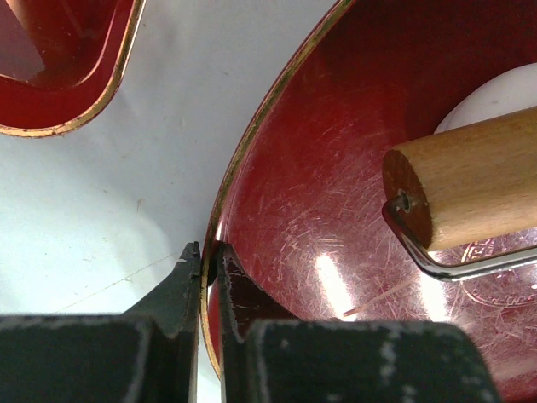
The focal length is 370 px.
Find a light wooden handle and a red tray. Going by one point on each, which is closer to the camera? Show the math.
Light wooden handle: pixel (482, 175), depth ≈ 8.5 cm
Red tray: pixel (10, 64), depth ≈ 11.3 cm
Compare the depths: 8.5 < 11.3
Closer to the camera: light wooden handle
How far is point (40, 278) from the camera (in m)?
0.161
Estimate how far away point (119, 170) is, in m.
0.136
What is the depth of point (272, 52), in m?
0.116
